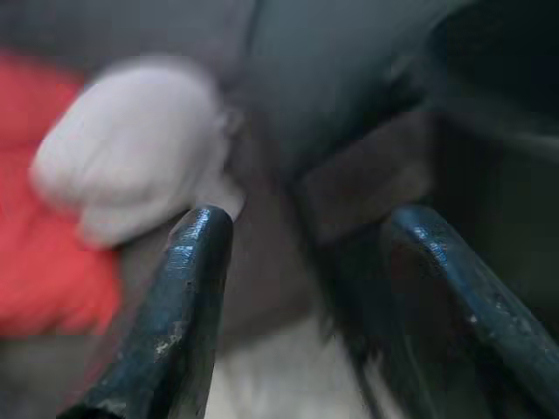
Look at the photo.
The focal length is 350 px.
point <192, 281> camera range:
2.5 inches.
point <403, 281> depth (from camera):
3.5 inches.
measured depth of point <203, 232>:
3.1 inches.
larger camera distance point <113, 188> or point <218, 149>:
Point <218, 149>.
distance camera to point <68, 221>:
12.4 inches.
